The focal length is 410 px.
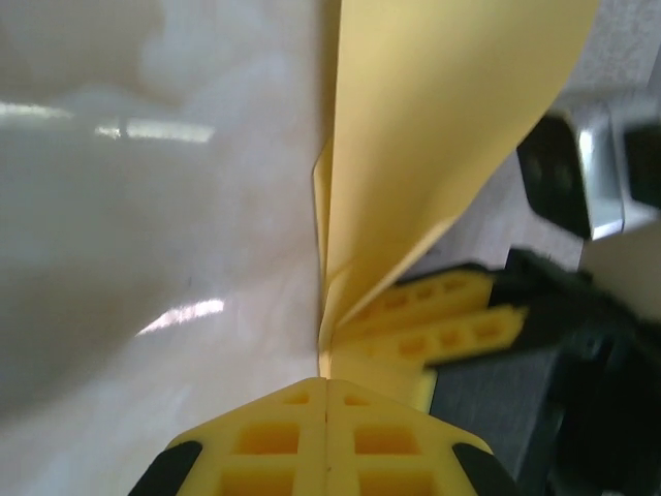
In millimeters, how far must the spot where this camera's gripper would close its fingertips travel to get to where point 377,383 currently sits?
30

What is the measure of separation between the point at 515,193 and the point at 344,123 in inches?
6.79

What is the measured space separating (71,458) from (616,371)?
0.456 feet

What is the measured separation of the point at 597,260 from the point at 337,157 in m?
0.09

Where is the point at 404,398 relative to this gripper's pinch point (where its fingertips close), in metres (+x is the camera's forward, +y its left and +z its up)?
(0.016, -0.021, -0.005)

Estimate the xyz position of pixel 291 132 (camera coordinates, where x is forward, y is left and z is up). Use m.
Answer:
(0.113, 0.009, 0.033)

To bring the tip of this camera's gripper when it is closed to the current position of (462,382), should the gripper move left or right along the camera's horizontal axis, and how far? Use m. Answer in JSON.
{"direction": "right", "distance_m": 0.035}

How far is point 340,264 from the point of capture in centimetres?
13.9

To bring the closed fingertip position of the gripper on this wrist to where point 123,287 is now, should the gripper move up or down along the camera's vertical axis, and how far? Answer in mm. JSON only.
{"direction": "up", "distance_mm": 26}

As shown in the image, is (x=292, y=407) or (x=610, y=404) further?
(x=610, y=404)

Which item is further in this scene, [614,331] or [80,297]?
[614,331]

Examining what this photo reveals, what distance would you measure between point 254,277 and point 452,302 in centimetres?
6.6

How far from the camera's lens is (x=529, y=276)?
5.61 inches

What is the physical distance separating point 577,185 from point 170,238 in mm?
111

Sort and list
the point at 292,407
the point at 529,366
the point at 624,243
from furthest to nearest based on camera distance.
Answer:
the point at 624,243
the point at 529,366
the point at 292,407

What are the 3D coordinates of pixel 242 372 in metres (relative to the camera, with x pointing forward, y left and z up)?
(0.126, 0.025, -0.037)

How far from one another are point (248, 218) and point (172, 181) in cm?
2.4

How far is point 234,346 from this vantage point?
4.75 inches

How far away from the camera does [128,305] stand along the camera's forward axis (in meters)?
0.09

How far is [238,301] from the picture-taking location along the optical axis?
4.59 inches

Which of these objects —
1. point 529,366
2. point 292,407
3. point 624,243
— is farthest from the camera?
point 624,243

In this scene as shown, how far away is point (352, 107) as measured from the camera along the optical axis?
0.12 meters

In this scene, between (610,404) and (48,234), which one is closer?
(48,234)

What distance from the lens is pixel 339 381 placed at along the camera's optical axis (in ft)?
0.29

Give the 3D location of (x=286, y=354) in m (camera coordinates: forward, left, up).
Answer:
(0.139, 0.013, -0.035)

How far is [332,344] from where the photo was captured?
0.458 feet

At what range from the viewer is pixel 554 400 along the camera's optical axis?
0.11 metres
